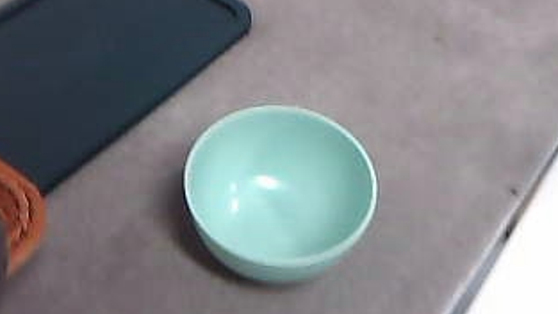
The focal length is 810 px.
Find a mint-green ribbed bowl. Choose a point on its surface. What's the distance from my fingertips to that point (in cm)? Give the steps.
Where the fingertips would meet: at (316, 232), depth ≈ 12.3 cm
Mint-green ribbed bowl: at (279, 179), depth ≈ 55.6 cm
Forward = object depth − fingertip depth = 55.6 − 12.3 = 43.3 cm
Right of the fingertips ≈ -2.2 cm
Down from the fingertips ≈ 6.7 cm
Straight-line distance = √(forward² + right² + down²) = √(43.3² + (-2.2)² + 6.7²) = 43.9 cm
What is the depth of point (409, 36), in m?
0.701
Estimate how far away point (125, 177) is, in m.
0.559
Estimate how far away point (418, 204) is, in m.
0.570
